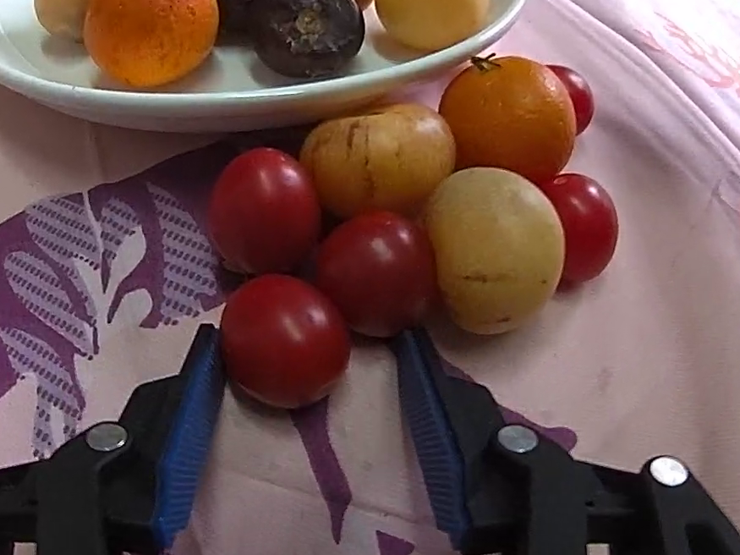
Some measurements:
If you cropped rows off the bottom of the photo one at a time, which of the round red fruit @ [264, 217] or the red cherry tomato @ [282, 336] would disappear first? the red cherry tomato
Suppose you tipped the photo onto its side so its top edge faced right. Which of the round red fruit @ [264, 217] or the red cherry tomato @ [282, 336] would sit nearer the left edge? the red cherry tomato
